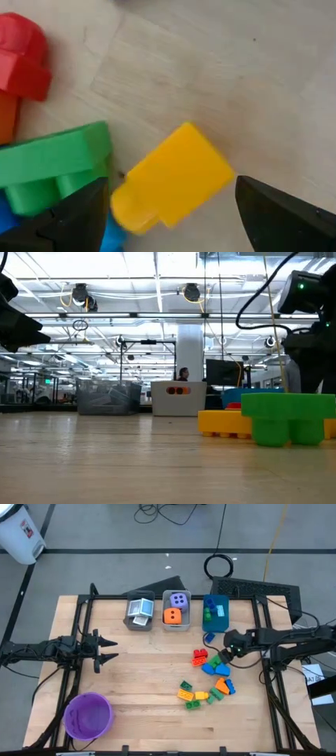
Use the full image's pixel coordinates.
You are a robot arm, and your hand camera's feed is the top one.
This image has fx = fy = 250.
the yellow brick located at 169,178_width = 3.3cm
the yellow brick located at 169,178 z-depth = 11.8cm
